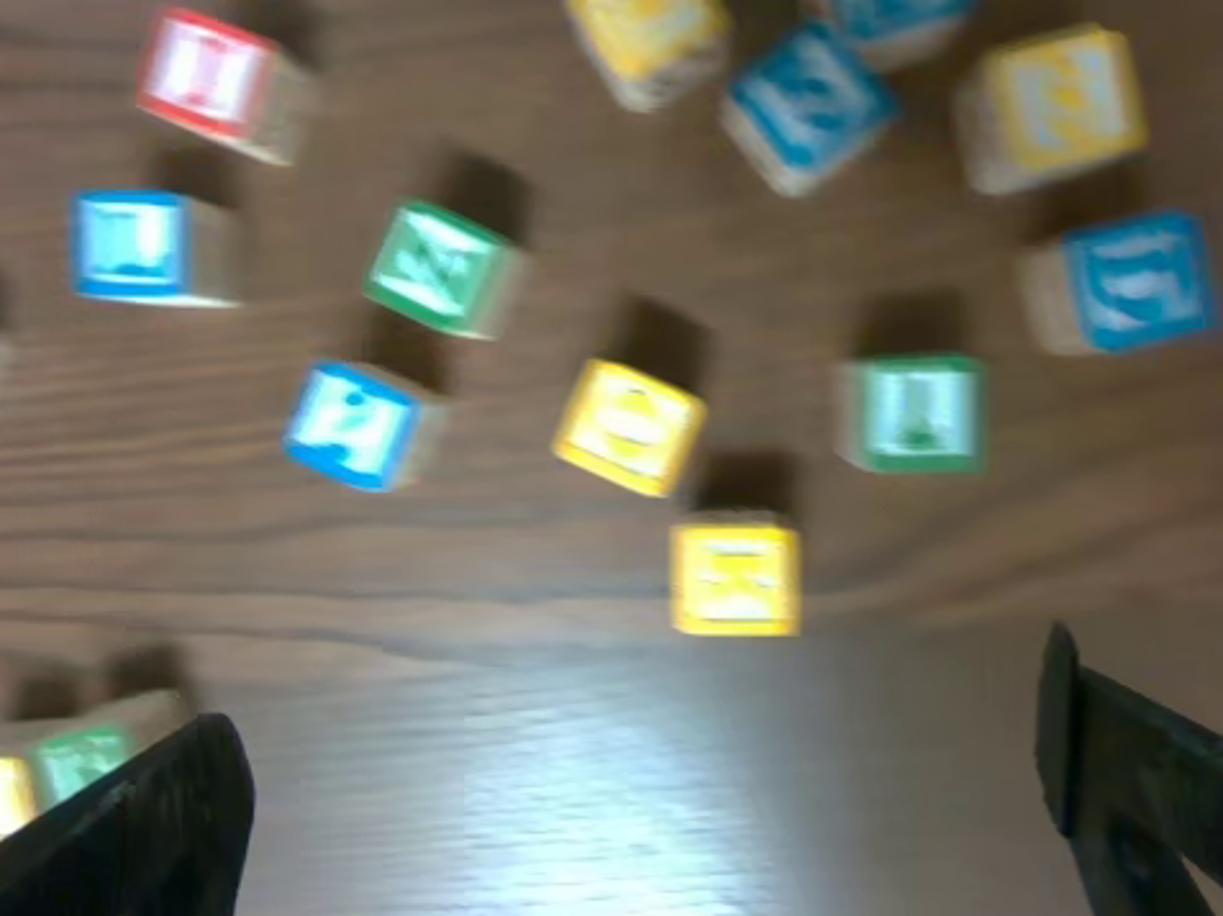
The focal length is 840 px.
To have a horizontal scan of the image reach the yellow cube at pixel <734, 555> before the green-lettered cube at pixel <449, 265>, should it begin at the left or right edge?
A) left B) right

B) right

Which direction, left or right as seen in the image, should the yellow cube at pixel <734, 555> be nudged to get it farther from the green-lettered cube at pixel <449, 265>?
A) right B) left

A) right

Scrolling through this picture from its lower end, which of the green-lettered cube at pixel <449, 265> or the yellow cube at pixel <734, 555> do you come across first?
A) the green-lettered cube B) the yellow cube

B) the yellow cube

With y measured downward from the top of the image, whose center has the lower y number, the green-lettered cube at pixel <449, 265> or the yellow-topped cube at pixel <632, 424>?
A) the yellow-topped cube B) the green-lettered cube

B) the green-lettered cube

